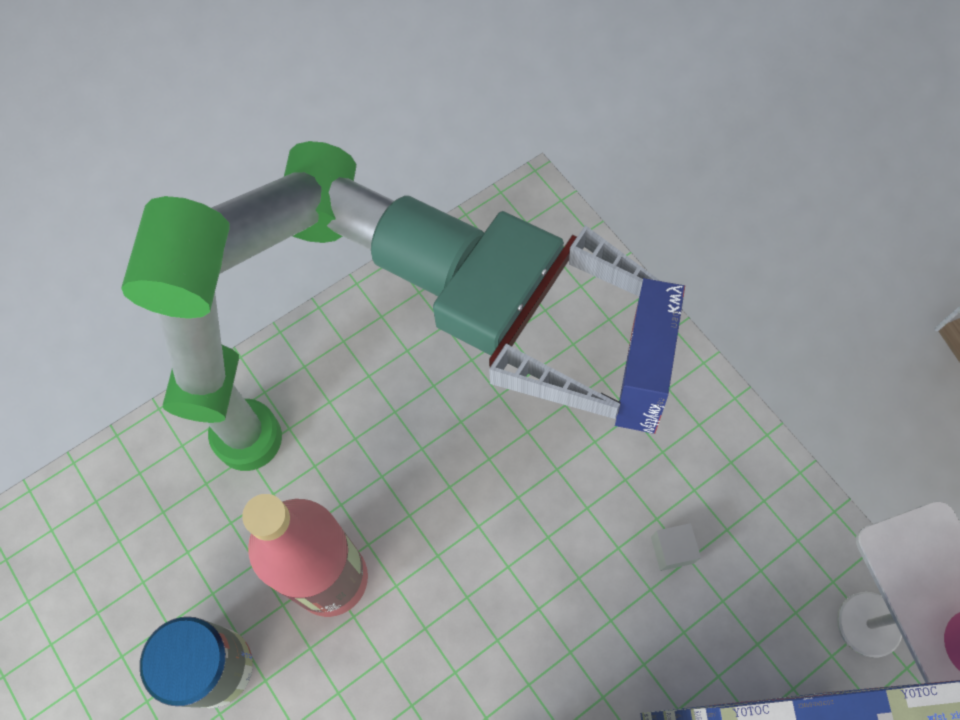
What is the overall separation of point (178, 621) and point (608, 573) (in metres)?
0.411

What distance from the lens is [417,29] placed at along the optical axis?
87.17 inches

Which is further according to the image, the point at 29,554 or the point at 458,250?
the point at 29,554

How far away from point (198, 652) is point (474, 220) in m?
0.554

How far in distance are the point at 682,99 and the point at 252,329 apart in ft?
3.638

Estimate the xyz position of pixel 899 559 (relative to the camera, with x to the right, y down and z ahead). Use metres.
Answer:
(0.349, 0.166, 0.766)

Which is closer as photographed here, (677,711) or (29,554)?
(677,711)

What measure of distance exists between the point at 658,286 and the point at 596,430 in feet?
1.225

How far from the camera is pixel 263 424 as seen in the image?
0.949m

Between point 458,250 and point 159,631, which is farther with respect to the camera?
point 159,631

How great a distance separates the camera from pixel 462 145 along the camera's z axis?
2.093m

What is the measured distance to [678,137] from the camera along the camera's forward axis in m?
2.099

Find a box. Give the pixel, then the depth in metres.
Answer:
[650,356], 0.606 metres

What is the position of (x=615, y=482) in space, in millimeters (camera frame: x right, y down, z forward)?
(141, 128, 961)

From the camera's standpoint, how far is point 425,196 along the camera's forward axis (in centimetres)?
204.4

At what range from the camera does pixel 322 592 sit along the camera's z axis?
777mm

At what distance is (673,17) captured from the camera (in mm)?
2225

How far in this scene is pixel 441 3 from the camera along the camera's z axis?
88.31 inches
